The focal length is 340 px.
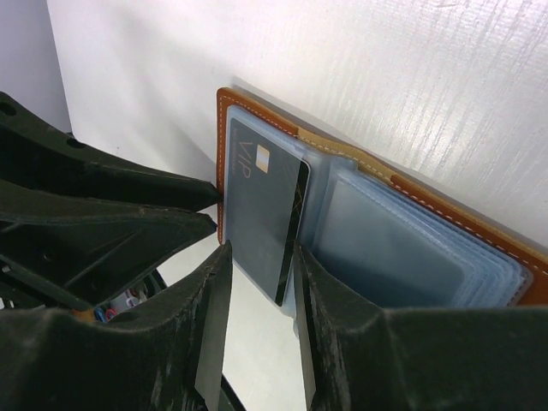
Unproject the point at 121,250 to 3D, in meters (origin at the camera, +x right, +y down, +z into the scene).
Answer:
(-0.081, 0.022, 0.174)

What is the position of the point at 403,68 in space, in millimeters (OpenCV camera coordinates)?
(39, -42, 101)

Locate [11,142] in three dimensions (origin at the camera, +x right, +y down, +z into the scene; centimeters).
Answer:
(-13.1, -3.2, 16.4)

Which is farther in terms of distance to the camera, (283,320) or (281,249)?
(283,320)

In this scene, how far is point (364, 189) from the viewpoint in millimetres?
110

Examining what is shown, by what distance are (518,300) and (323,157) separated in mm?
71

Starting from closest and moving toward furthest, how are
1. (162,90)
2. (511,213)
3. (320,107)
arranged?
(511,213) < (320,107) < (162,90)

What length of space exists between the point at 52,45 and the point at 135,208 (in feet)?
1.679

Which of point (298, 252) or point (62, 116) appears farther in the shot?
point (62, 116)

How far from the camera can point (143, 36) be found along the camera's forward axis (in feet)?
0.785

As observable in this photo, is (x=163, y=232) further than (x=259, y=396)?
No

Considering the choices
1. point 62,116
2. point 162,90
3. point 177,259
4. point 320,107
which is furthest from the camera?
point 62,116

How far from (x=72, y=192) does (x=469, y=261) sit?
0.192 metres

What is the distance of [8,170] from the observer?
16.8cm

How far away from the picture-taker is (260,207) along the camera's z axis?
0.527 ft

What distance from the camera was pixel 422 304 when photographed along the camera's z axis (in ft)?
0.337

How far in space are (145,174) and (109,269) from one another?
0.055 metres

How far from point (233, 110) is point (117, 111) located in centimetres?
23.5

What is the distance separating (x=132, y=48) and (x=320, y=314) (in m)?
0.268

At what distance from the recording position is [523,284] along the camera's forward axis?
0.084m

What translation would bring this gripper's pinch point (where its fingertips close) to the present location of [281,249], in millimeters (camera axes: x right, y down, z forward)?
(8, 0, 8)

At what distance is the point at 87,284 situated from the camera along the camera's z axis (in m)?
0.178

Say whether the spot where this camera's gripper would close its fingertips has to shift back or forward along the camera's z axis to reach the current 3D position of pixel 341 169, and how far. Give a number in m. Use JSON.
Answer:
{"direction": "back", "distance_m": 0.032}

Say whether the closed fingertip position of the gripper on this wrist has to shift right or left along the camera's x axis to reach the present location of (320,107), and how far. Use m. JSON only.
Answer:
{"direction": "right", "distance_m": 0.023}

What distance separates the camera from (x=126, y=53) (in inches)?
10.80

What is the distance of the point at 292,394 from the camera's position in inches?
8.44

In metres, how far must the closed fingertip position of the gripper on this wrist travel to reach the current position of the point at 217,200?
0.063
